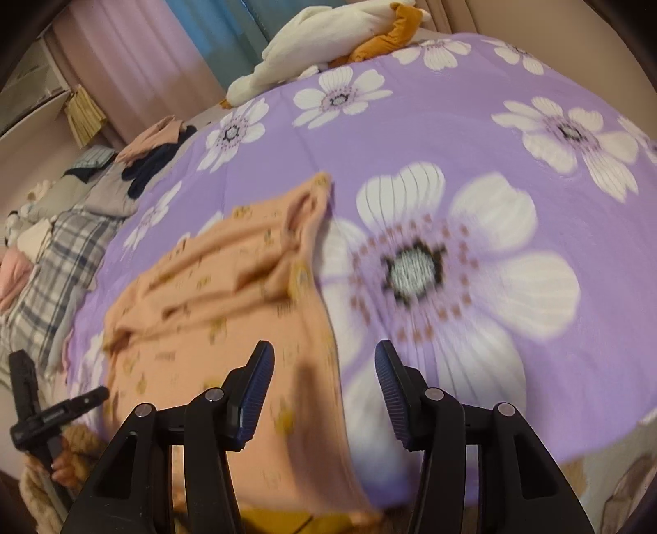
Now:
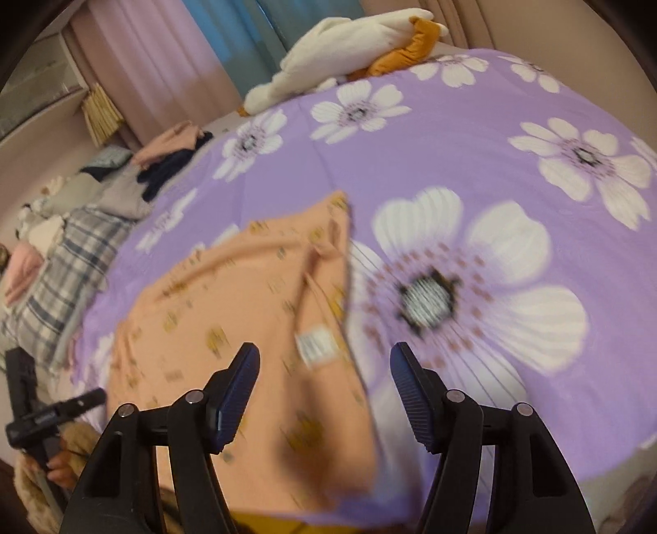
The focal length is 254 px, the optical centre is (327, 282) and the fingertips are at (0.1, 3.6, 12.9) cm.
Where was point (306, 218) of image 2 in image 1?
[288, 200]
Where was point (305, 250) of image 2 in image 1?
[289, 231]
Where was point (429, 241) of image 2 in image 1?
[413, 214]
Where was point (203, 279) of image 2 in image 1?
[189, 269]
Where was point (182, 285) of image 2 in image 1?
[169, 276]
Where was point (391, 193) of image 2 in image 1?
[374, 171]
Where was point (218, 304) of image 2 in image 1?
[205, 291]
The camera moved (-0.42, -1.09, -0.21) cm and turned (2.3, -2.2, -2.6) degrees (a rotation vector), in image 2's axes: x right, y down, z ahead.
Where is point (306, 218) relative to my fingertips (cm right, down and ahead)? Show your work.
Same point in image 1: (288, 200)
Lens distortion: small
Without the rotation = (288, 200) rotated by (-2.3, 2.2, 2.6) degrees = (302, 210)
Shift in y = 210 - 218 = -8 px, too small to triangulate
Estimated depth: about 26.8 cm
Right of the camera: about -2.4 cm
Down from the camera: about -6.9 cm
Offset = (right, down, depth) - fingertips = (-2.4, -6.9, 26.8) - (0.1, 3.6, 12.9) = (-2.5, -10.5, 13.9) cm
If I closed now, would that point be between the fingertips? no
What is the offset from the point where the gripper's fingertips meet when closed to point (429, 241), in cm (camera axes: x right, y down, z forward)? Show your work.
Same point in image 1: (413, 214)
Lens distortion: too large to triangulate
Estimated depth: about 19.6 cm
Right of the camera: about 8.4 cm
Down from the camera: about -3.4 cm
Offset = (right, down, depth) - fingertips = (8.4, -3.4, 19.6) - (0.1, 3.6, 12.9) = (8.3, -7.0, 6.7) cm
If I closed now, would that point be between the fingertips? no
